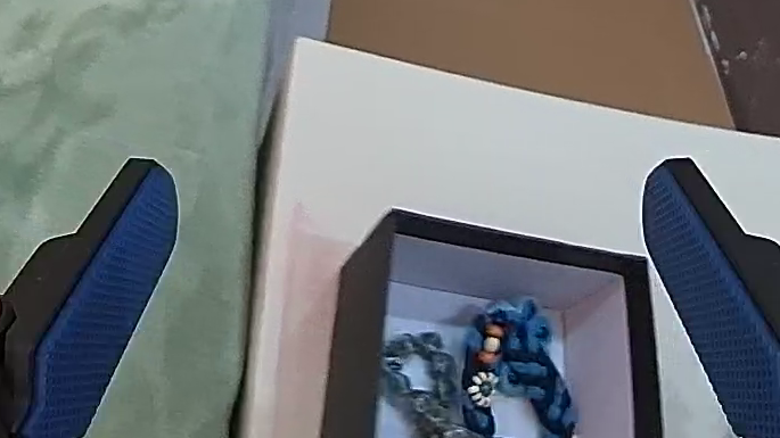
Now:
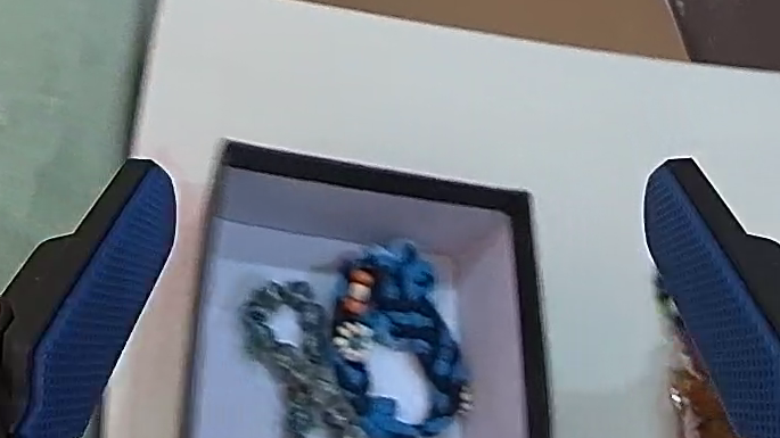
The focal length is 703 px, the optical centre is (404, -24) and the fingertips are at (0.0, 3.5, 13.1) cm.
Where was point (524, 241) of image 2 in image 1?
[639, 301]
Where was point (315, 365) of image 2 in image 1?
[446, 409]
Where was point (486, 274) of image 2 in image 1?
[597, 329]
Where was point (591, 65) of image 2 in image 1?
[657, 131]
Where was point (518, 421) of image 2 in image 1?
out of view
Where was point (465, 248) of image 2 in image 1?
[576, 304]
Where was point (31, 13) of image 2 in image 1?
[164, 65]
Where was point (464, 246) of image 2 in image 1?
[575, 302]
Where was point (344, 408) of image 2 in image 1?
out of view
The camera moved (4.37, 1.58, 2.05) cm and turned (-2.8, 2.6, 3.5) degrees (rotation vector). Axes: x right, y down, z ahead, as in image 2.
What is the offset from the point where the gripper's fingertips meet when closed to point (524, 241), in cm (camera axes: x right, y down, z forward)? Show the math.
Same point in image 1: (639, 301)
Lens distortion: too large to triangulate
Depth by eye: about 21.7 cm
Right of the camera: about 3.9 cm
Down from the camera: about 8.7 cm
Offset = (right, down, depth) - fingertips = (3.9, 8.7, 21.7) - (0.0, 3.5, 13.1) = (3.9, 5.2, 8.6) cm
Would the fingertips close on that exact spot? no
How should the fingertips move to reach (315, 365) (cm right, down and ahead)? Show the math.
Same point in image 1: (446, 409)
Lens distortion: too large to triangulate
Depth by eye: about 20.5 cm
Right of the camera: about -2.9 cm
Down from the camera: about 12.8 cm
Offset = (right, down, depth) - fingertips = (-2.9, 12.8, 20.5) - (0.0, 3.5, 13.1) = (-2.9, 9.3, 7.4) cm
Would the fingertips close on that exact spot? no
